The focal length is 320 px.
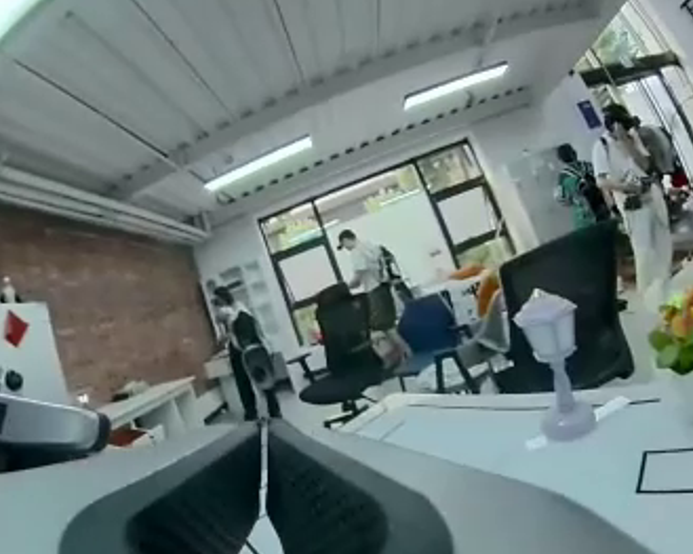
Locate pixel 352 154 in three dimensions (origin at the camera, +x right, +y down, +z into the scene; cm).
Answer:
(13.7, -174.8, 446.3)

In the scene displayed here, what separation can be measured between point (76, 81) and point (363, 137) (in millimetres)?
3522

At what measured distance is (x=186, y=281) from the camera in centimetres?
401.2

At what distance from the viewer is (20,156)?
158.2 cm

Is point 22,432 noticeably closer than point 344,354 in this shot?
Yes

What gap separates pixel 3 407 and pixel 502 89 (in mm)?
5288

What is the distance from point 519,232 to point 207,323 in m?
4.512

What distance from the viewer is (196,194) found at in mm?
3754

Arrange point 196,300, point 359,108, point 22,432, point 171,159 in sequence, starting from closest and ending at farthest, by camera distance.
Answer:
point 22,432 < point 171,159 < point 359,108 < point 196,300

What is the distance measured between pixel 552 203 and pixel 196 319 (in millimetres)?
4935

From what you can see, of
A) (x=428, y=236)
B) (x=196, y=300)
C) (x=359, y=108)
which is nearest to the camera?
(x=359, y=108)

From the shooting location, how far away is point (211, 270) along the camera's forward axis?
4.409 metres

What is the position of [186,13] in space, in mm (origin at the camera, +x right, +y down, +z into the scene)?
(-865, -1610, 1403)

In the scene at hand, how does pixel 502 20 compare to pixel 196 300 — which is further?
pixel 196 300

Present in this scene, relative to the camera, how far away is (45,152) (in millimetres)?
1728

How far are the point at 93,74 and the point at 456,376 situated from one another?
111.80 inches

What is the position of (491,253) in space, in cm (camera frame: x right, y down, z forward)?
(212.6, -32.4, 466.0)

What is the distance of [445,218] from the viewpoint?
4709mm

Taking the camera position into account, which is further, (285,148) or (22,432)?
(285,148)

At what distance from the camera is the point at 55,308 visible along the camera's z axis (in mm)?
1830

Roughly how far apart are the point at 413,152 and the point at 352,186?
1.057 metres

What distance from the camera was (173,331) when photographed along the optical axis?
11.126 feet

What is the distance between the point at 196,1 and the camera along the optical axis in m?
1.357
